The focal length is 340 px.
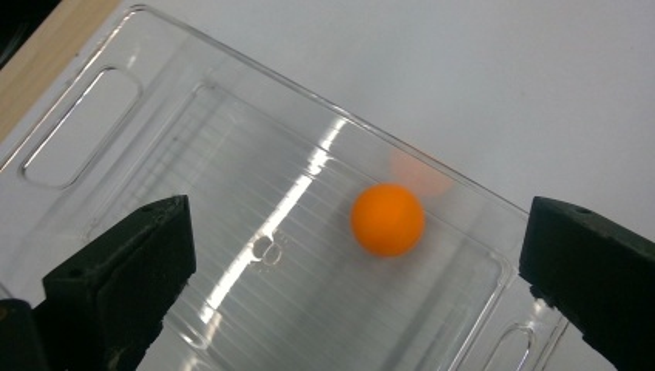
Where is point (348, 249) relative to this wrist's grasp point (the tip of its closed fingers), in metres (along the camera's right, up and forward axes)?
(0.004, -0.033, 0.099)

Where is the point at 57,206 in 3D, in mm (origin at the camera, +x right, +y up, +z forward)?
(-212, -16, 261)

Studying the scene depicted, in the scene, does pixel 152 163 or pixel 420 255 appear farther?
pixel 152 163

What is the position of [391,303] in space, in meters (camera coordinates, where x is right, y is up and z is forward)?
(0.038, -0.071, 0.201)

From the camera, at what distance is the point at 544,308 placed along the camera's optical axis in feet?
0.618

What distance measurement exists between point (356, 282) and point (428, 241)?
5.1 centimetres

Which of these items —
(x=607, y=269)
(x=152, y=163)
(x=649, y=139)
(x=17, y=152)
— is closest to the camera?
(x=607, y=269)

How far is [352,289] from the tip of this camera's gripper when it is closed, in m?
0.109

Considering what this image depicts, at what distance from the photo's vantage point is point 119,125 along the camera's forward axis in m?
0.270

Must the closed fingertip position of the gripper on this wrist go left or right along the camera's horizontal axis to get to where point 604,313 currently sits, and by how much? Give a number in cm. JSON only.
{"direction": "right", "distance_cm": 4.7}

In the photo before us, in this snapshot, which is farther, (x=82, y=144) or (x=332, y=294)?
(x=82, y=144)

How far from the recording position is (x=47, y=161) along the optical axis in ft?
0.897

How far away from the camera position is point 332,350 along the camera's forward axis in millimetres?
200

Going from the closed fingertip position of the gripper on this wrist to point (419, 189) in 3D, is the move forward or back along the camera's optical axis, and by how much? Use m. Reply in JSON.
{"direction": "forward", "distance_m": 0.102}

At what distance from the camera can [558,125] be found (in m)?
0.211

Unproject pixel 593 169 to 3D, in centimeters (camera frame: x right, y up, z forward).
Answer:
(16.1, 1.0, 20.1)

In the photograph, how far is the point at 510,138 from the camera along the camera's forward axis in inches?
8.43

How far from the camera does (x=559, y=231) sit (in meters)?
0.077

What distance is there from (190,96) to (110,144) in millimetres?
76

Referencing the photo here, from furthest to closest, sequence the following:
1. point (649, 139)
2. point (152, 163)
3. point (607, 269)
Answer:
point (152, 163)
point (649, 139)
point (607, 269)

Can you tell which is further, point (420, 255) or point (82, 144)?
point (82, 144)

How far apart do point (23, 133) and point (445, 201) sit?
1.141 ft

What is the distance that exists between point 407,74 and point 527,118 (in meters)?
0.084

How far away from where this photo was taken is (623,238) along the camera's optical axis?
66 millimetres

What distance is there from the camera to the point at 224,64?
0.267m

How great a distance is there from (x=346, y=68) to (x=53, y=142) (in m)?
0.250

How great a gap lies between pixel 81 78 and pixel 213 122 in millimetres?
142
